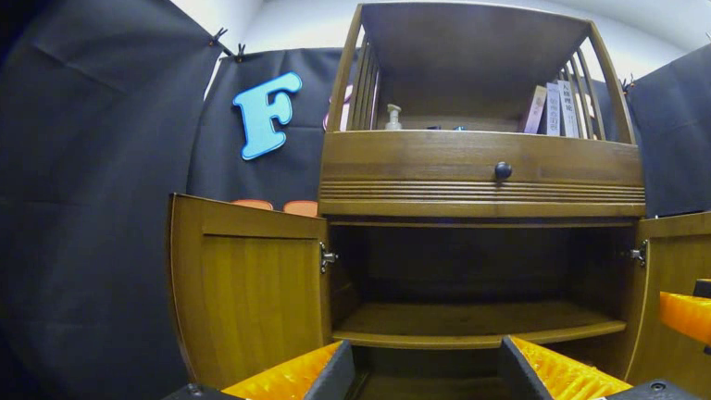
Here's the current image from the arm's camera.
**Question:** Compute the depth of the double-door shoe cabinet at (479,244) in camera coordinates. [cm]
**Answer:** roughly 69.8 cm

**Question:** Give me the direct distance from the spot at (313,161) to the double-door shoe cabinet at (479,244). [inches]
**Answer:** roughly 22.4 in

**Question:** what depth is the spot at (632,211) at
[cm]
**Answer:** roughly 31.6 cm

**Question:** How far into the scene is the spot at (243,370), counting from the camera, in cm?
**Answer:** roughly 25.4 cm

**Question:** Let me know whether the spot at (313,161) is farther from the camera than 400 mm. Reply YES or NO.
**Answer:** YES

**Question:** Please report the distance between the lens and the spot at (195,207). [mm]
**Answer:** roughly 232 mm

